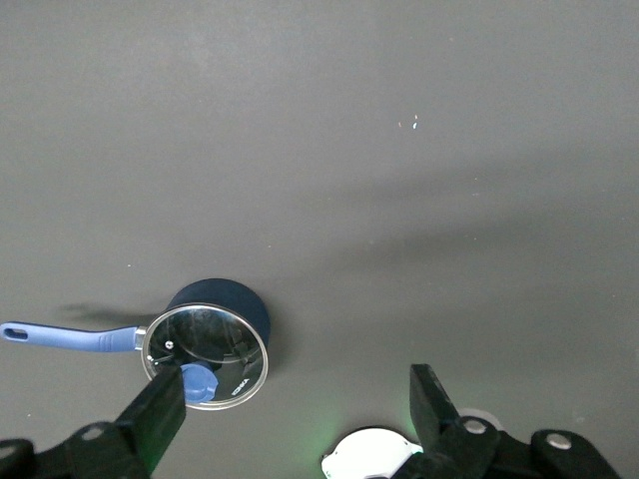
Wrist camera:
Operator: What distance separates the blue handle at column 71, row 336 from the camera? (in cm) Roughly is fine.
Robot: It's 51 cm away.
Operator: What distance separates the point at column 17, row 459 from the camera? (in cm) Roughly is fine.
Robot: It's 9 cm away.
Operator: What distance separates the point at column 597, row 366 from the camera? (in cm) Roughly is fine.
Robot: It's 63 cm away.
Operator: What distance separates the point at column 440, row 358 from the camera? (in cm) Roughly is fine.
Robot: It's 62 cm away.
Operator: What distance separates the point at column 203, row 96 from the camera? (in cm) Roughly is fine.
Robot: It's 48 cm away.
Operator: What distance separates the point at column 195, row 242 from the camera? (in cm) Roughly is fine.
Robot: It's 55 cm away.
